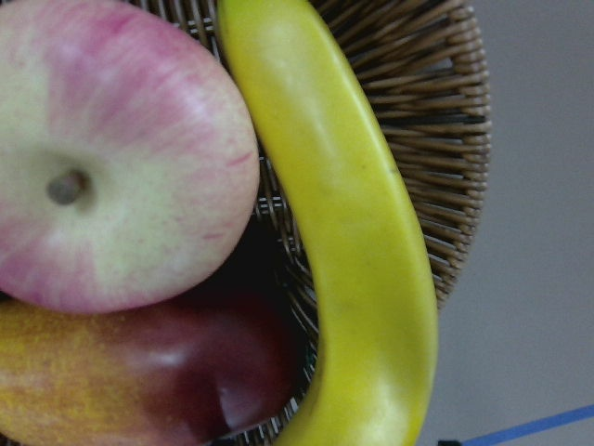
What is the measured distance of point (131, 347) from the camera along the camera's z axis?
0.13 m

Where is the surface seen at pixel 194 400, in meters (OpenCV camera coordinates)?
(-0.031, 0.055, 0.131)

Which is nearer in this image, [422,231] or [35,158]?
[35,158]

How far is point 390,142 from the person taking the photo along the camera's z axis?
151 mm

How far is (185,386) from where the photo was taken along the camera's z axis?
0.427 feet

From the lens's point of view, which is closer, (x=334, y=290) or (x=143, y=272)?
(x=143, y=272)

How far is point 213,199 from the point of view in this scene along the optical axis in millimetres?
101

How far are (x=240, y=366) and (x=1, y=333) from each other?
0.08m

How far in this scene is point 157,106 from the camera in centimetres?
9.2

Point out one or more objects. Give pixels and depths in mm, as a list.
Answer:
- basket banana (353,232): 117 mm
- apple (111,159): 94 mm

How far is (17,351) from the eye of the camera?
0.435ft

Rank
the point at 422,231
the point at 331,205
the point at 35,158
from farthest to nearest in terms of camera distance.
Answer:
the point at 422,231, the point at 331,205, the point at 35,158

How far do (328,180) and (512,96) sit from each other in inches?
4.56

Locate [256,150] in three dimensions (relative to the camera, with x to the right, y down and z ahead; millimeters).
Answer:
(-11, -19, 113)

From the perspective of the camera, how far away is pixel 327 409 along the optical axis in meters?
0.13

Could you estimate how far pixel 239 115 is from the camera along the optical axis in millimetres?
107

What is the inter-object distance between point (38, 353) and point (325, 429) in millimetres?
91
